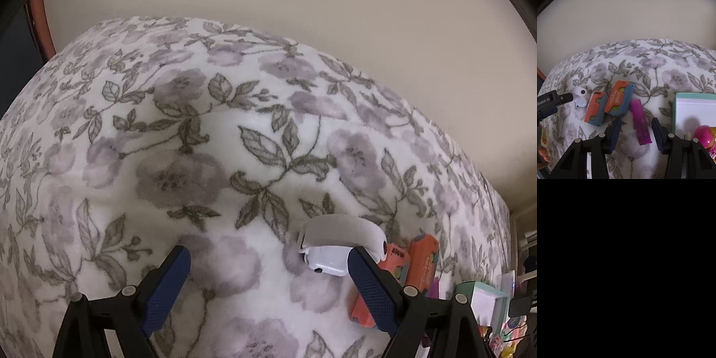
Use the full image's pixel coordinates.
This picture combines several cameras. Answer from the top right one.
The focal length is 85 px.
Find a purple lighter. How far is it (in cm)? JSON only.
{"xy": [641, 122], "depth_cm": 13.3}
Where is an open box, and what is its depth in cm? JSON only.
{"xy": [702, 97], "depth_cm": 11.6}
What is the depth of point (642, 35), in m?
0.28
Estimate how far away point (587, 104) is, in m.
0.18
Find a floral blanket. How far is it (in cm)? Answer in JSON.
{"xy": [661, 66], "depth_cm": 19.2}
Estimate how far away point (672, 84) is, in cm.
16.4
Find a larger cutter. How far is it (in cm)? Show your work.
Position in the image: (618, 97)
Opposite edges: (609, 94), (630, 101)
Span in pixels = sqrt((630 - 609)**2 + (101 - 94)**2) = 22 px
Physical span ~ 4.1 cm
Distance = focal length * physical span / span in pixels = 85 * 4.1 / 22 = 15.8 cm
